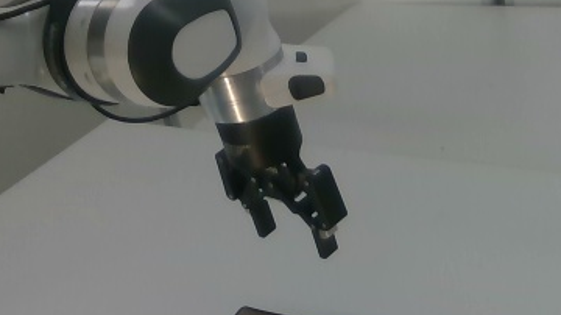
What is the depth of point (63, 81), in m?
0.78
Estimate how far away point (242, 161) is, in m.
0.89
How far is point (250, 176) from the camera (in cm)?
93.2
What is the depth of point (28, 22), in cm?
76.8
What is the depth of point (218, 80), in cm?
83.3
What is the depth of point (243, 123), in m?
0.89
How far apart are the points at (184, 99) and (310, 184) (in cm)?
16.1
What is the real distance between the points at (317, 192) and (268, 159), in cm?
5.5
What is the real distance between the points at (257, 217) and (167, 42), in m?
0.30
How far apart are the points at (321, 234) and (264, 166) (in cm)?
9.4
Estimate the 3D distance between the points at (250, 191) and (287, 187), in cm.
5.5
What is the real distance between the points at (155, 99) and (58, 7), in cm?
11.7
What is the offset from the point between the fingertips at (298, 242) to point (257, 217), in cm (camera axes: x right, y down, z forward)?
-4.4, -2.6, 0.8
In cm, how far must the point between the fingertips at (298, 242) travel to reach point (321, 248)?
5.2
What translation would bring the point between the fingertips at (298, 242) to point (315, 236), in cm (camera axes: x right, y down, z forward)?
2.3, -0.8, -5.0
